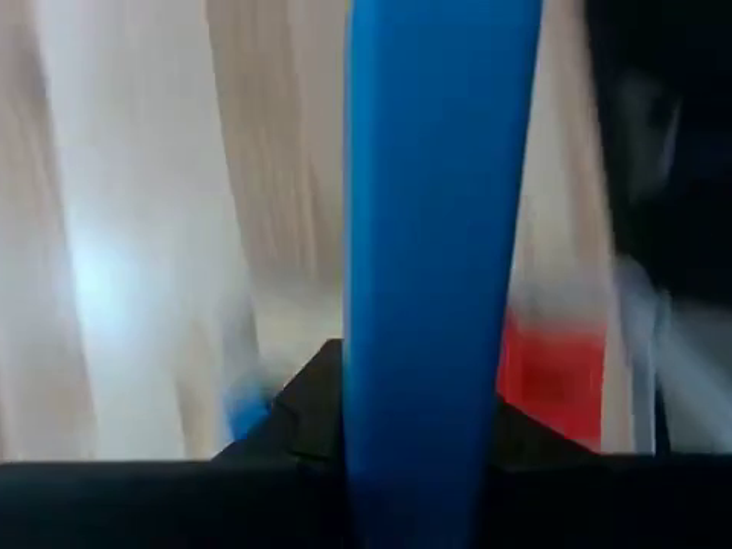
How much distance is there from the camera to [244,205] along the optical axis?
277 mm

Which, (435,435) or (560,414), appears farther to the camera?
(560,414)

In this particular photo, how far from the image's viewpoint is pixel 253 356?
272mm

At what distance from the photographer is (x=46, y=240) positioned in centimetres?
24.9

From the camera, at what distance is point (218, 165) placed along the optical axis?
275mm

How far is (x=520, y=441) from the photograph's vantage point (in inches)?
2.54

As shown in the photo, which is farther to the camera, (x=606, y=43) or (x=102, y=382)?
(x=606, y=43)

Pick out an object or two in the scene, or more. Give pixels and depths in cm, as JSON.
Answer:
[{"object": "long blue block", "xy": [441, 246], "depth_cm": 5.0}]

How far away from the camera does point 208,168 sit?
27.3 cm

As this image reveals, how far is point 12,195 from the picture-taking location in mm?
246

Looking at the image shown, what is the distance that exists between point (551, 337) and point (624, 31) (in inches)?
9.04

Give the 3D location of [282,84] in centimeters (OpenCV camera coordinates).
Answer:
(-4.9, -11.2, 28.7)

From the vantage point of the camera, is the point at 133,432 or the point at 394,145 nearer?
the point at 394,145

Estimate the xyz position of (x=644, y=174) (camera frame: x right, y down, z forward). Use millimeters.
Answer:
(185, -67, 345)

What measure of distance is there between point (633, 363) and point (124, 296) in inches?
12.38

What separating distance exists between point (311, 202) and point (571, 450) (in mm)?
240

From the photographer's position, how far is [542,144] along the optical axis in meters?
0.328
